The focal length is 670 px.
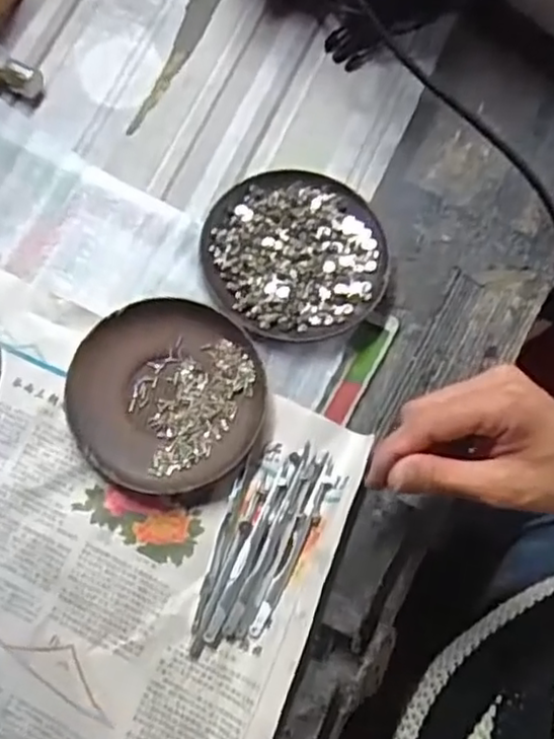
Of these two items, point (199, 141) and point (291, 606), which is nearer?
point (291, 606)

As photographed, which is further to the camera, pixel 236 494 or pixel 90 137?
pixel 90 137

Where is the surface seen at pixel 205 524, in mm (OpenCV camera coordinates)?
(-44, 92, 386)

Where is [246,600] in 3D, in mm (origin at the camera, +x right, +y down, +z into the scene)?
(-19, 130, 368)

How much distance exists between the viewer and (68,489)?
1.257 ft

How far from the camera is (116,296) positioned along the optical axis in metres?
0.422

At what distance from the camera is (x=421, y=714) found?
1.384ft

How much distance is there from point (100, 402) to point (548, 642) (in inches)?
11.72

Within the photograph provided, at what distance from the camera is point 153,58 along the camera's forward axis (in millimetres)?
491

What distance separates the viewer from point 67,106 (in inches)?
18.31

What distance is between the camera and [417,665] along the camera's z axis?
1.757 feet

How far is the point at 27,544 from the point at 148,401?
0.109 metres

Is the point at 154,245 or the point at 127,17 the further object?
the point at 127,17

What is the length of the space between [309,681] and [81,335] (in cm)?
24.2

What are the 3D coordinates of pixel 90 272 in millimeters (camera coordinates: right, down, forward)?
(-123, -61, 428)

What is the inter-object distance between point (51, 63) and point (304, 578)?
1.273 ft

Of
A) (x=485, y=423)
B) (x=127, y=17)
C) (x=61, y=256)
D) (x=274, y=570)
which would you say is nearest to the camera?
(x=485, y=423)

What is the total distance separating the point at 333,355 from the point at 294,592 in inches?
5.67

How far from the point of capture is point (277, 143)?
0.467 metres

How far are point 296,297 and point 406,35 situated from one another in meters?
0.206

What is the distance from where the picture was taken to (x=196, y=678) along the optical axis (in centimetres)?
35.9

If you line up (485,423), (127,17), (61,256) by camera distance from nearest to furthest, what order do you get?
(485,423) < (61,256) < (127,17)

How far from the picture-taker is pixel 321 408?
1.378 feet
